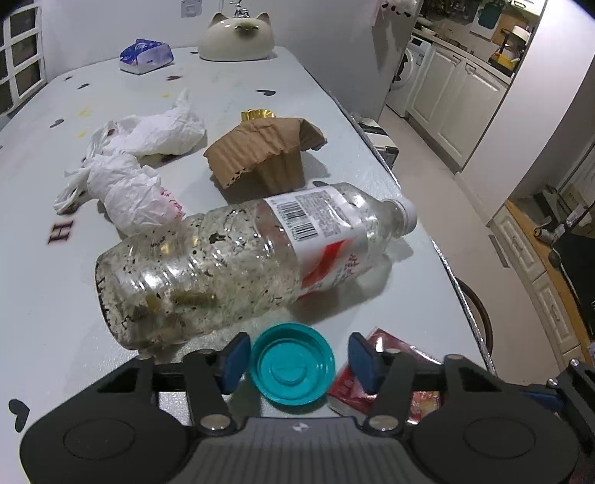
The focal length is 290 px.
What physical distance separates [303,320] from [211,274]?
78 mm

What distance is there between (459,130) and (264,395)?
221.3cm

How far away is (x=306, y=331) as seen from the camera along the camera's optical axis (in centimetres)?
16.1

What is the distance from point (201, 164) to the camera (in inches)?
10.78

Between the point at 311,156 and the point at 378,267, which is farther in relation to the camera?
the point at 311,156

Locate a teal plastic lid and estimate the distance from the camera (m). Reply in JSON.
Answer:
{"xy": [293, 365], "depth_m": 0.155}

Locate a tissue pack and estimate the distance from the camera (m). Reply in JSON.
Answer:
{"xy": [146, 55], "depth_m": 0.435}

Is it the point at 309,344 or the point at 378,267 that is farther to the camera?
the point at 378,267

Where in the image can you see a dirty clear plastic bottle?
(239, 258)

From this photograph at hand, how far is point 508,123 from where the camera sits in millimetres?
1292

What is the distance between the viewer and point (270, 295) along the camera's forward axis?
152mm

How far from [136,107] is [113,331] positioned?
37.9cm

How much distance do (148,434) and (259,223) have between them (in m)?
0.12

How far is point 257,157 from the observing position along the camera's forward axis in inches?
8.95

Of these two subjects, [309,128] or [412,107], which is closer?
[309,128]

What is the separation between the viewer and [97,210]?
8.52 inches

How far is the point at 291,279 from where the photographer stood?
0.498 ft

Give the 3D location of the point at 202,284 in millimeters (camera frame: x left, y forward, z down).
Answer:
(46, 132, 20)

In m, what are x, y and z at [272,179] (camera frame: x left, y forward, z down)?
(0.022, 0.243, -0.054)

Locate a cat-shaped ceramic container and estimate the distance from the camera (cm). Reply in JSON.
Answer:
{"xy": [235, 36], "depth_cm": 48.6}

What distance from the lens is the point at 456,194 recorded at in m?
1.73
